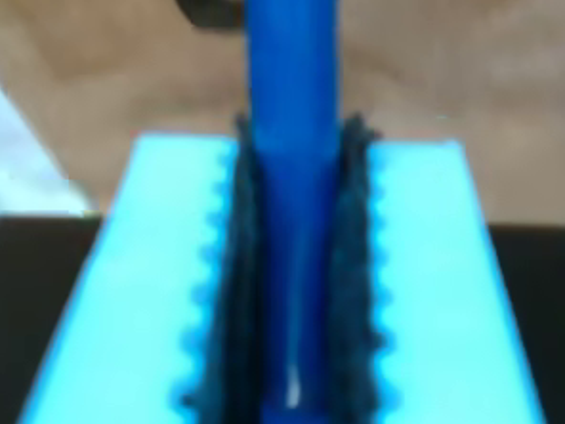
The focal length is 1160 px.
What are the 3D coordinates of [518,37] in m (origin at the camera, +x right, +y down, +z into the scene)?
(0.076, -0.056, 0.370)

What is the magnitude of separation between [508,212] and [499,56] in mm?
68

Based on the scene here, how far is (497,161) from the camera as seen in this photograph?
1.325ft

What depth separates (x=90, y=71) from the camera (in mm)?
400

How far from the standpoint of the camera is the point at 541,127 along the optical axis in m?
0.392

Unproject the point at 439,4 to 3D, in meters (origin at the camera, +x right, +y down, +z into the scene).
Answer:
(0.050, -0.066, 0.366)

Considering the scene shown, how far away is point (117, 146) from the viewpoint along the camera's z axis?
421mm

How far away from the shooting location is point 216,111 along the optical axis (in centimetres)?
40.5

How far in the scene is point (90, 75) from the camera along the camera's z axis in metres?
0.401

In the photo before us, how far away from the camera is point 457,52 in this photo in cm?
37.7

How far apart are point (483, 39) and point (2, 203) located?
0.628 ft

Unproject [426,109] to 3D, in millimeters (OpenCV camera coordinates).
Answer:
(49, -35, 394)

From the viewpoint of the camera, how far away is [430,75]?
0.384 meters

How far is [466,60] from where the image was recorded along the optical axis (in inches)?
14.88
